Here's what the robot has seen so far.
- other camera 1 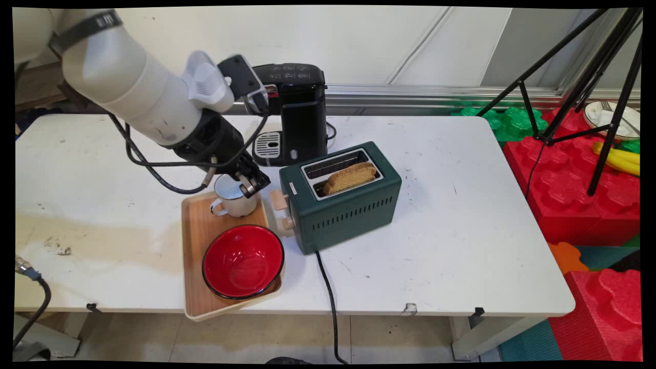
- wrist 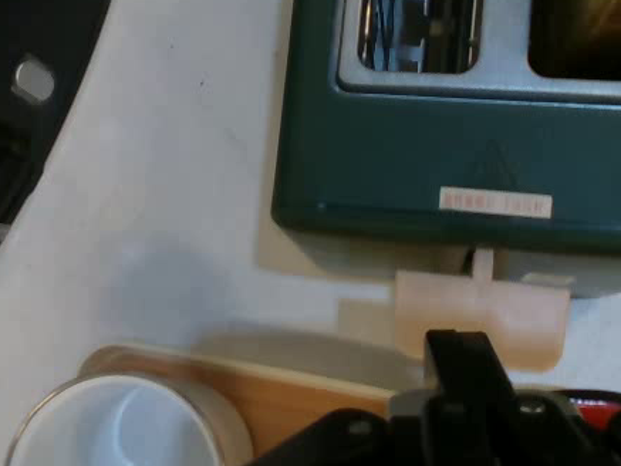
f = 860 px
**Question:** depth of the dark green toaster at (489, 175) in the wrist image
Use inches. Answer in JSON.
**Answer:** {"answer_in": 9.4}

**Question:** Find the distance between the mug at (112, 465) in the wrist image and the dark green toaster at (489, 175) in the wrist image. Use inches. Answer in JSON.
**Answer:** {"answer_in": 9.8}

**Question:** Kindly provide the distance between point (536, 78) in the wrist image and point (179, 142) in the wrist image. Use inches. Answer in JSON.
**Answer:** {"answer_in": 8.7}

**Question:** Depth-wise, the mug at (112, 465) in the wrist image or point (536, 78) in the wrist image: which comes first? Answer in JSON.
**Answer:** {"answer": "point (536, 78) in the wrist image"}

